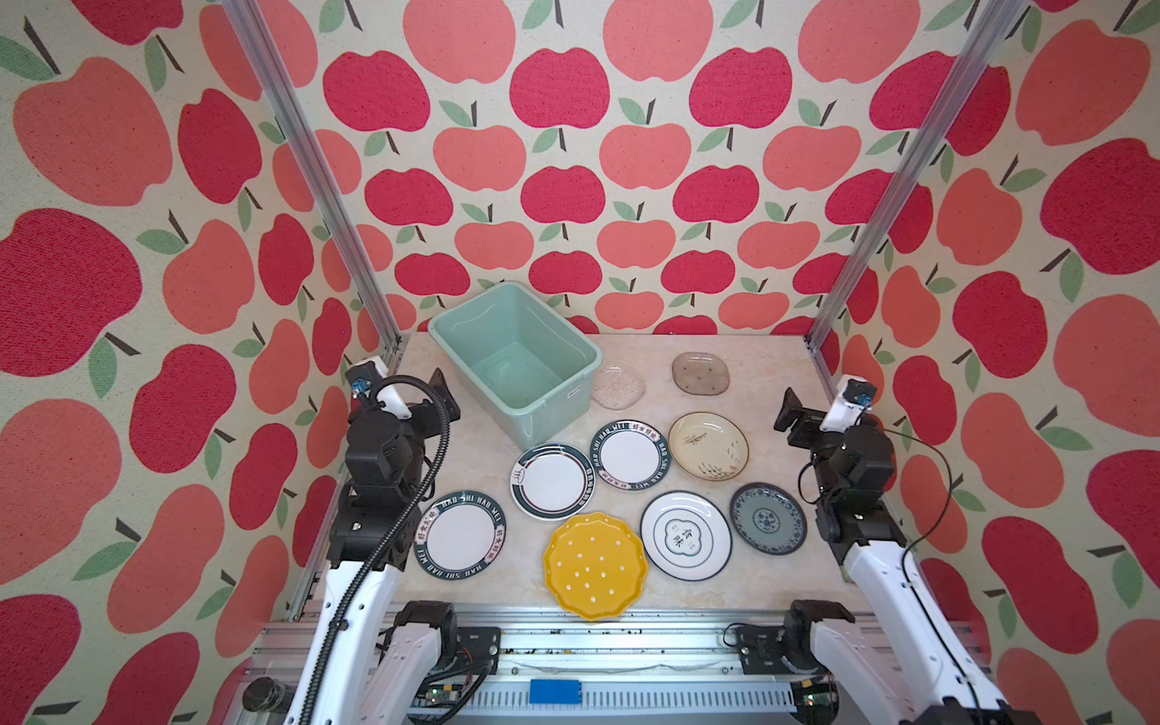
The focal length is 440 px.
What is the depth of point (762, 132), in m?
0.884
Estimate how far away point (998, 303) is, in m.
0.712
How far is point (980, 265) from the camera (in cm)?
75.2
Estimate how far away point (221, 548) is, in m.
0.681
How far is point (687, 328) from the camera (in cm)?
124.3
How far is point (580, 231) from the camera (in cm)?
103.8
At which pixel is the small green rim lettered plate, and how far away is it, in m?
(627, 454), 1.012 m
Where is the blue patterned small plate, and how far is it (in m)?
(768, 517), 0.901 m
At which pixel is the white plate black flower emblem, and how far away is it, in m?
(684, 534), 0.878 m
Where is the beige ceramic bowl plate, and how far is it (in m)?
(704, 445), 1.014 m
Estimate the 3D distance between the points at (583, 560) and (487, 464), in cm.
30.1
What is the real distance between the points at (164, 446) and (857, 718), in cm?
109.3
